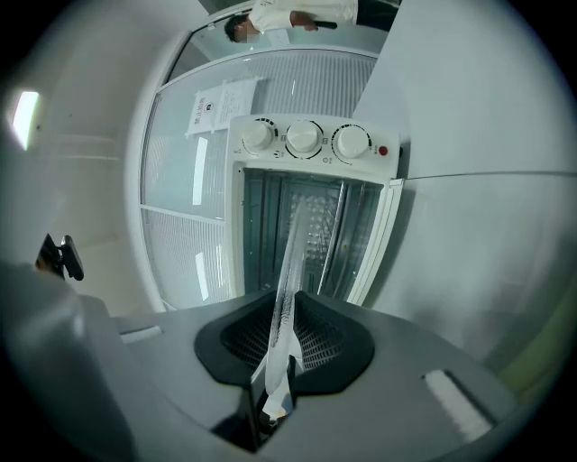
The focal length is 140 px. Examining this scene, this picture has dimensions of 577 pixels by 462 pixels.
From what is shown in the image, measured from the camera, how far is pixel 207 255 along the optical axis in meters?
0.809

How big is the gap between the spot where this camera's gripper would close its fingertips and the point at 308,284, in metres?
0.342

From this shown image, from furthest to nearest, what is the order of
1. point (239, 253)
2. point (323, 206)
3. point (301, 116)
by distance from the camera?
point (323, 206) → point (239, 253) → point (301, 116)

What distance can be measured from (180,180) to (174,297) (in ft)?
3.875

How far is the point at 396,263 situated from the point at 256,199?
252 mm

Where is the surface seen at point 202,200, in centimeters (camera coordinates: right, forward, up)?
(-52.5, 72.7, 15.9)

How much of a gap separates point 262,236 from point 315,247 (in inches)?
9.15

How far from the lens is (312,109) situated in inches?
20.58

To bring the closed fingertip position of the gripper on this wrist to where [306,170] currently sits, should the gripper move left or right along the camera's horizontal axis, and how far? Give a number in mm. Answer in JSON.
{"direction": "right", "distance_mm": 30}

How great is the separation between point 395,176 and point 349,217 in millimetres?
221

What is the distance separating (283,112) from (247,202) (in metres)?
0.613

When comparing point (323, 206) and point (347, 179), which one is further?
point (323, 206)

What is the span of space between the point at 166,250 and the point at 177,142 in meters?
0.857

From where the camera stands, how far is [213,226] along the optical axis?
2.443 ft

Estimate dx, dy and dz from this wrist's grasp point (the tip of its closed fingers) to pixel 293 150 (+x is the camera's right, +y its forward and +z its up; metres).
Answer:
(0.011, 0.055, 0.152)

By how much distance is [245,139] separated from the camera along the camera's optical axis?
0.162m

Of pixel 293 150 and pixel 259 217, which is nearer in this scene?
pixel 293 150

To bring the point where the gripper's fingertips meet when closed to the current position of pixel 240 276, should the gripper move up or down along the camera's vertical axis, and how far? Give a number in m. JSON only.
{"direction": "down", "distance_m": 0.043}

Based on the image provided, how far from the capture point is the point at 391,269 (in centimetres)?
17.0

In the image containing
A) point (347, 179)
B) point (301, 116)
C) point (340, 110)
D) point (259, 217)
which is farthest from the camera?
point (340, 110)

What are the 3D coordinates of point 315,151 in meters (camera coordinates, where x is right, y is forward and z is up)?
(0.032, 0.158, 0.096)

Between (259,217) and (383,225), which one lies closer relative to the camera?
(383,225)

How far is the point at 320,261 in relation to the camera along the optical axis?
0.472 m

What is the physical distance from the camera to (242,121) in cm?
16.1

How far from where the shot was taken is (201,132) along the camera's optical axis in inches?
24.69

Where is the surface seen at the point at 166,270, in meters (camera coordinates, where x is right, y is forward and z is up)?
(-1.156, 0.983, -0.402)

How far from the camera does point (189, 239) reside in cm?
81.3
